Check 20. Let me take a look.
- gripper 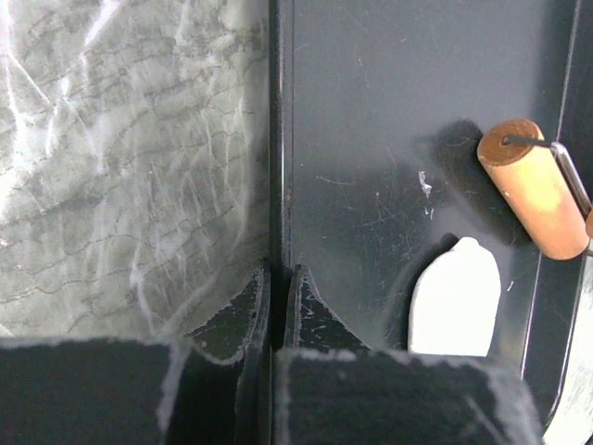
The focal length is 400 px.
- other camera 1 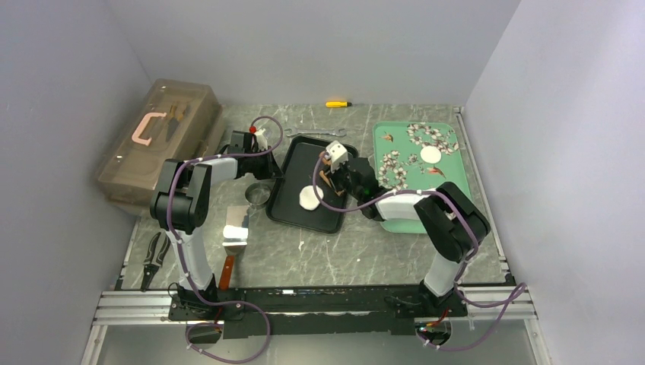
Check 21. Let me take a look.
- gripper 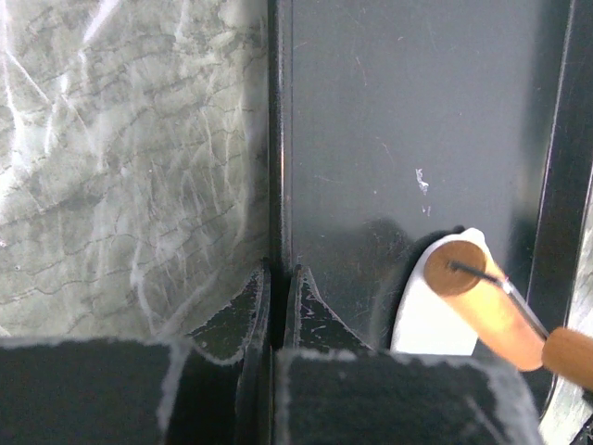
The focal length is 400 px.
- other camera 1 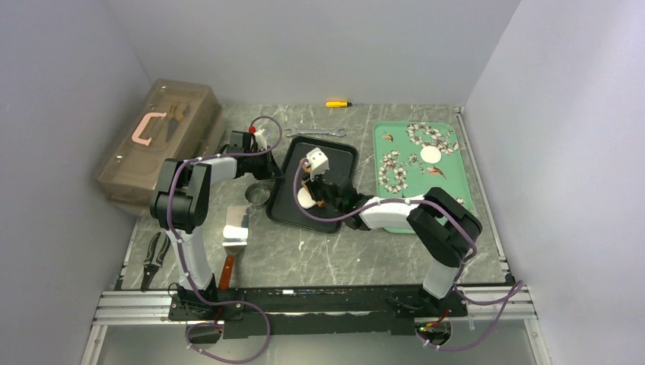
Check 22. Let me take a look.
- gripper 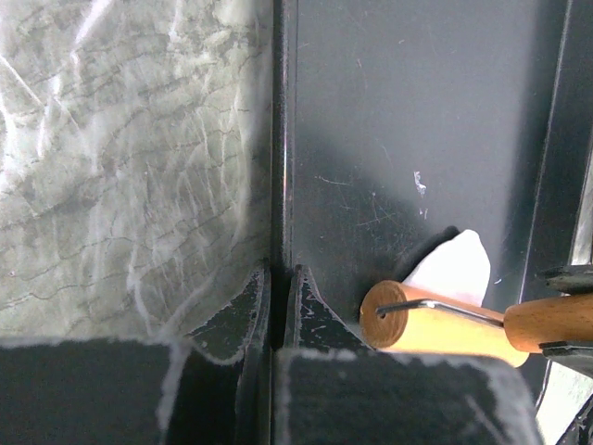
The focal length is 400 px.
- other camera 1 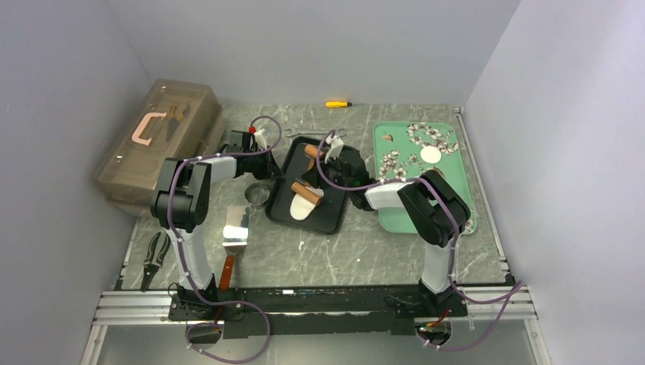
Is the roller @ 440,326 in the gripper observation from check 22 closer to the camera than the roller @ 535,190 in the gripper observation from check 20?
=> yep
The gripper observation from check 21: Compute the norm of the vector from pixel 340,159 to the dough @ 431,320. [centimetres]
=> 10.5
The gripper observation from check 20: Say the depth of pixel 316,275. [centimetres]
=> 16.9
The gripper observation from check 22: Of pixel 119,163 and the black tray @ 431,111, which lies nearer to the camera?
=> pixel 119,163
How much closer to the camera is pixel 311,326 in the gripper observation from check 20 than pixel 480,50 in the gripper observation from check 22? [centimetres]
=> 11.8
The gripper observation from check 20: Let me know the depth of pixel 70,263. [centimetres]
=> 11.9
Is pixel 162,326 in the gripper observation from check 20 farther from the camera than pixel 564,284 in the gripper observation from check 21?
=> nope
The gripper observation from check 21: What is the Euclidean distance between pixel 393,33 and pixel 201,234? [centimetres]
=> 11.5
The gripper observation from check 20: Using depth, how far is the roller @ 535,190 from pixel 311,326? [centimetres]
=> 16.8
